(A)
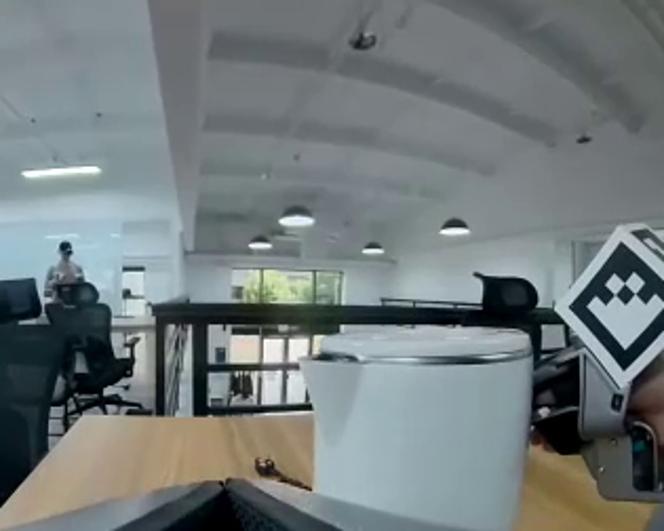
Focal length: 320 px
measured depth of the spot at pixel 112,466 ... 37 cm
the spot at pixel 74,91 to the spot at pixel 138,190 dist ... 209 cm
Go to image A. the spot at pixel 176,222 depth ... 515 cm
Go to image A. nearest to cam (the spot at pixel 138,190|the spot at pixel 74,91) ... The spot at pixel 74,91
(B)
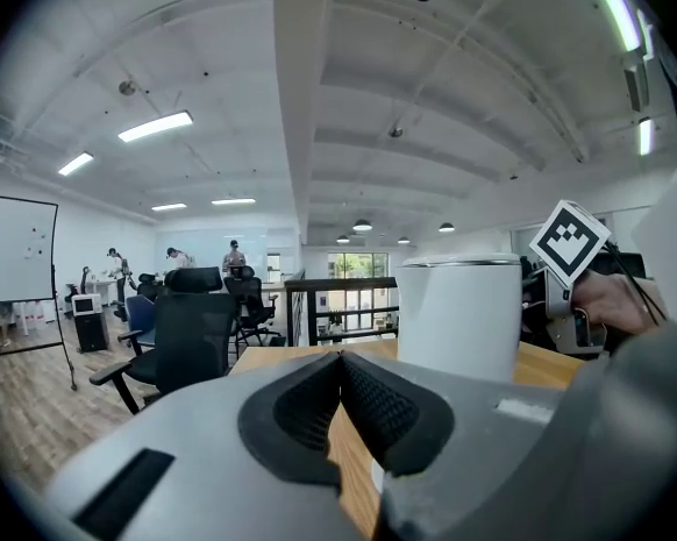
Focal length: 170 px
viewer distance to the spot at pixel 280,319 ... 260 cm
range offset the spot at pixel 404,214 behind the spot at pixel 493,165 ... 326 cm
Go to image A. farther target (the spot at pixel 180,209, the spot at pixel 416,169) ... The spot at pixel 416,169
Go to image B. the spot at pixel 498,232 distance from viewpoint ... 418 cm
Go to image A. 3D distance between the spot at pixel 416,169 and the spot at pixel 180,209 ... 435 cm
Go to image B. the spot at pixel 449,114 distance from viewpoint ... 190 cm
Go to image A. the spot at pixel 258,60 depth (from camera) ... 327 cm
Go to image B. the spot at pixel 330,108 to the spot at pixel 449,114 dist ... 194 cm
